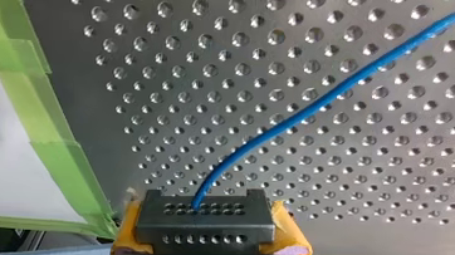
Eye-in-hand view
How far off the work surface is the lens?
about 7.9 inches

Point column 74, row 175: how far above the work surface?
about 0.0 inches

